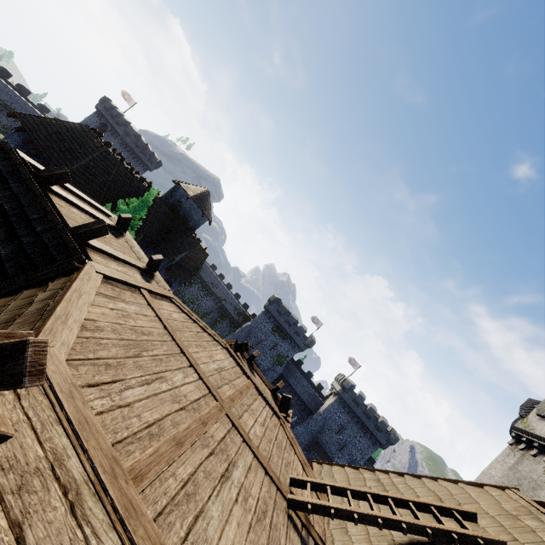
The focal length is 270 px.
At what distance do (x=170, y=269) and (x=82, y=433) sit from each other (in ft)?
92.8

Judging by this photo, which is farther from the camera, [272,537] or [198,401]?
[198,401]

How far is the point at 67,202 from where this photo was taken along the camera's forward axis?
5.62 m

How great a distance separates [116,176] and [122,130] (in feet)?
130

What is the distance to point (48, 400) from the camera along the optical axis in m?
2.12

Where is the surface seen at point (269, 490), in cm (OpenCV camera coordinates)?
(-4, 328, 411)

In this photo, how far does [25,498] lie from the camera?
157 cm

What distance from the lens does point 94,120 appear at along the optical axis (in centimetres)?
5397

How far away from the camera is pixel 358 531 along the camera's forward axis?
4680mm

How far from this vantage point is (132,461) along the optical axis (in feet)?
7.78

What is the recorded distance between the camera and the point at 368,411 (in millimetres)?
45031

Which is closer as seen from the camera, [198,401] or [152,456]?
[152,456]

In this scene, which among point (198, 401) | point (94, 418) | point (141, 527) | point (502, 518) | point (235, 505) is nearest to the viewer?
point (141, 527)

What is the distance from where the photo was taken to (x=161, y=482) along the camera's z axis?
251cm

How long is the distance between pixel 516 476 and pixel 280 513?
1103 inches

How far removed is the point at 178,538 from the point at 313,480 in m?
3.26

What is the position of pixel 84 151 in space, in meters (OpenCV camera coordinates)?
(-13.24, -8.56, 19.22)

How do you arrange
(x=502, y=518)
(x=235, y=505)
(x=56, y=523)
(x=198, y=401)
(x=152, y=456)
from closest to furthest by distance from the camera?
(x=56, y=523)
(x=152, y=456)
(x=235, y=505)
(x=198, y=401)
(x=502, y=518)

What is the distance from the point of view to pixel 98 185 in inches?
798

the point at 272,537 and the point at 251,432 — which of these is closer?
the point at 272,537

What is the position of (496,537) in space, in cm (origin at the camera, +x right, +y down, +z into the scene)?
(311, 369, 379)

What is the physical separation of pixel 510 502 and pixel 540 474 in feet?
77.4

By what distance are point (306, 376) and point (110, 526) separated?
5640 cm
